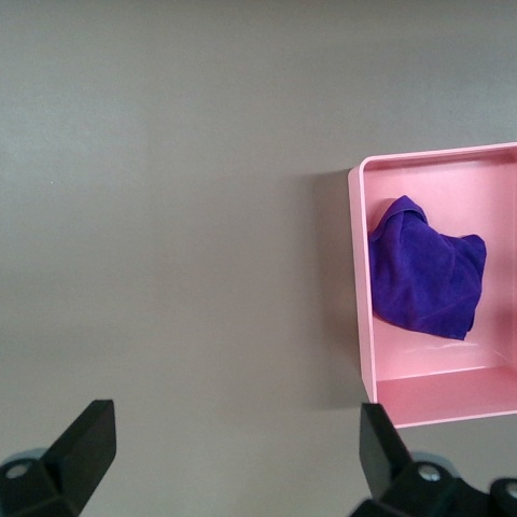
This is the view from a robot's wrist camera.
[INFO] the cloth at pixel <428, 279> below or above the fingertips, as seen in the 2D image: above
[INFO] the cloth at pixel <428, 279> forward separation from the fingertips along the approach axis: 0.372m
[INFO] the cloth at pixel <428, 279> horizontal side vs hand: right
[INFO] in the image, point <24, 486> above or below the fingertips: below
